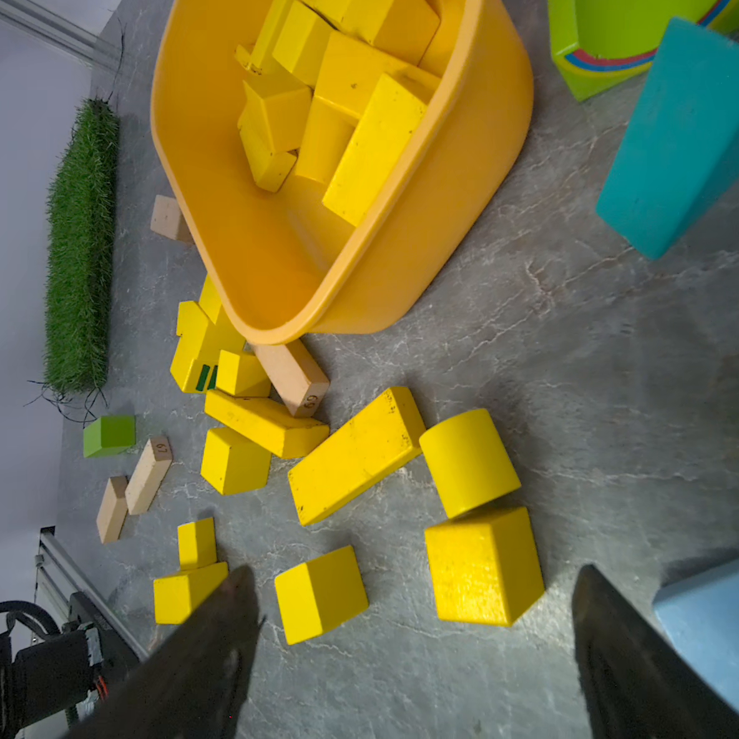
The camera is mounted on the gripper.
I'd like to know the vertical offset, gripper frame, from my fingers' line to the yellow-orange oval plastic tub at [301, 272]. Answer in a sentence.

In the gripper frame, the vertical correction needed to align with the yellow-orange oval plastic tub is 0.8 inches up.

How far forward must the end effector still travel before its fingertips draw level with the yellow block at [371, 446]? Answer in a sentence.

To be level with the yellow block at [371, 446], the gripper must still advance 3.8 inches.

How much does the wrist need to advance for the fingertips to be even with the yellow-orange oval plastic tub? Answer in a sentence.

The approach-axis offset between the TCP and the yellow-orange oval plastic tub is 6.5 inches.

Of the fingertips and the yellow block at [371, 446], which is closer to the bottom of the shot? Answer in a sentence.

The fingertips are closer to the bottom edge than the yellow block at [371, 446].

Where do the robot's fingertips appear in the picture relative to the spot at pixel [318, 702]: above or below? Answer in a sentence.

In the picture, the robot's fingertips are above the spot at pixel [318, 702].

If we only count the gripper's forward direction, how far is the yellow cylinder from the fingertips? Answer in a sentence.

The along-axis distance from the fingertips to the yellow cylinder works out to 2.3 inches.

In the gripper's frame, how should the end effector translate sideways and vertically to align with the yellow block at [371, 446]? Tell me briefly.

You'd move 0.7 inches to the left and 1.4 inches down.

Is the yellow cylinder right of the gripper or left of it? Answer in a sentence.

Compared with the jaws, the yellow cylinder is off to the right.

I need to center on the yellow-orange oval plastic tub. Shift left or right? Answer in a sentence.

To line up with the yellow-orange oval plastic tub, the gripper must shift left.

